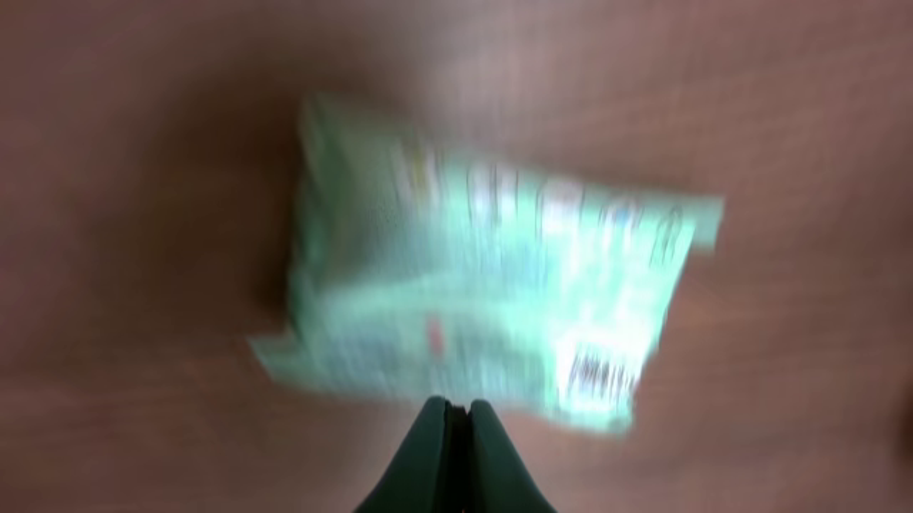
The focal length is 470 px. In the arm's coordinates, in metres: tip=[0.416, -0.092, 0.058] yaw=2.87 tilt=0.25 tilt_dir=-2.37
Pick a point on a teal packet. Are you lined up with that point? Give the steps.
Teal packet: pixel (487, 270)
Spot straight below the gripper: (435, 333)
Gap right in the picture: about 0.015 m
Gap up in the picture: about 0.020 m
Picture right, in the arm's axes = (cos(yaw), sin(yaw)) = (cos(2.87), sin(2.87)) = (-0.963, 0.268)
Picture up, in the arm's axes = (-sin(yaw), cos(yaw)) = (-0.268, -0.963)
Move = gap right * picture right + gap up * picture up = 0.015 * (-0.963, 0.268) + 0.020 * (-0.268, -0.963) = (-0.020, -0.015) m
New position = tip + move = (0.416, -0.092) + (-0.020, -0.015) = (0.396, -0.107) m
Length of the move = sqrt((-0.020)^2 + (-0.015)^2) = 0.025 m
Lined up (within 0.02 m)? 0.025 >= 0.02, so no
